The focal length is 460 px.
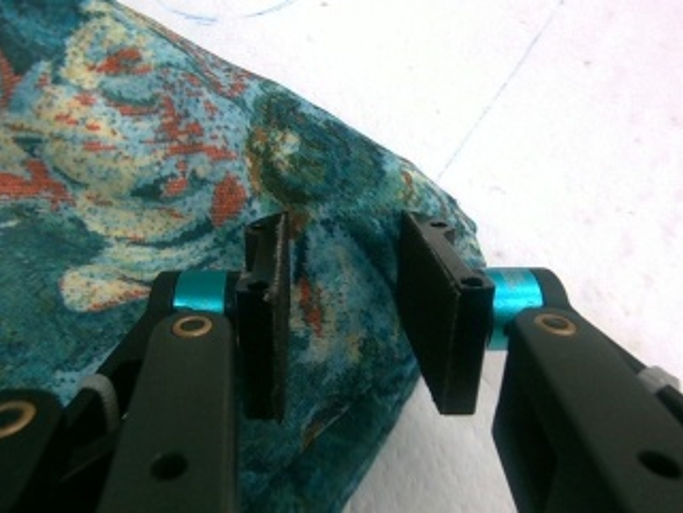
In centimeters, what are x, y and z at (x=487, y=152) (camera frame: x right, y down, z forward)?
(4.3, -3.1, 14.2)

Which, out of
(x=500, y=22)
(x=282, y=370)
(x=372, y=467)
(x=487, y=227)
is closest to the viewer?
(x=282, y=370)

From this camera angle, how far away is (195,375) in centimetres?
5.8

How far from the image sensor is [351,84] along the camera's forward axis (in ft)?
0.46

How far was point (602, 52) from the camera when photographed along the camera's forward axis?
0.17 m

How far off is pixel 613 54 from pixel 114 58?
160 mm

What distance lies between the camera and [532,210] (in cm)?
13.7

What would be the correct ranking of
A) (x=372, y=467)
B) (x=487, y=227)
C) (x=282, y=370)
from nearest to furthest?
(x=282, y=370) → (x=372, y=467) → (x=487, y=227)

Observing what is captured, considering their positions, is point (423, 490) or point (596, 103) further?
point (596, 103)

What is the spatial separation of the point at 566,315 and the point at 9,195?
10.5 cm

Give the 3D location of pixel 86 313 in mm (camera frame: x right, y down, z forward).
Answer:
(-48, 11, 82)

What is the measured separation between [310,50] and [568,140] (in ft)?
0.28

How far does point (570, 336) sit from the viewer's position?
0.228 feet

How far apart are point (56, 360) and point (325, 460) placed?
2.13 inches

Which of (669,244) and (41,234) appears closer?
(41,234)

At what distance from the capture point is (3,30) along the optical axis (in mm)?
96

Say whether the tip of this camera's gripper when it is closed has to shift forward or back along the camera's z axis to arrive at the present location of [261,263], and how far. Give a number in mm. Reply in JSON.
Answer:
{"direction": "back", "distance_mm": 37}

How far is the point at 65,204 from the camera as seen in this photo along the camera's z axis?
8.8cm

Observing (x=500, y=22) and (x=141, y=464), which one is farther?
(x=500, y=22)

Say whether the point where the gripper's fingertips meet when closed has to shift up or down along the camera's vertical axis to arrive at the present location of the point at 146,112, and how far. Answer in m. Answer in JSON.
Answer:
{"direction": "up", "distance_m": 0.041}

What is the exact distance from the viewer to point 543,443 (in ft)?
0.21

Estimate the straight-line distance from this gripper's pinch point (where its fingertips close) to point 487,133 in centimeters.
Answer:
7.2

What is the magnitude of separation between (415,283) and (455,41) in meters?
0.10

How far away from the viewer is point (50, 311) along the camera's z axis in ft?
0.27

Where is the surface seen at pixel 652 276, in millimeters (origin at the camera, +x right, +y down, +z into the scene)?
(86, 6, 137)

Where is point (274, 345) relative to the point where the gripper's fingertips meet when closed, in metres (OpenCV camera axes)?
(-0.009, 0.006, -0.040)
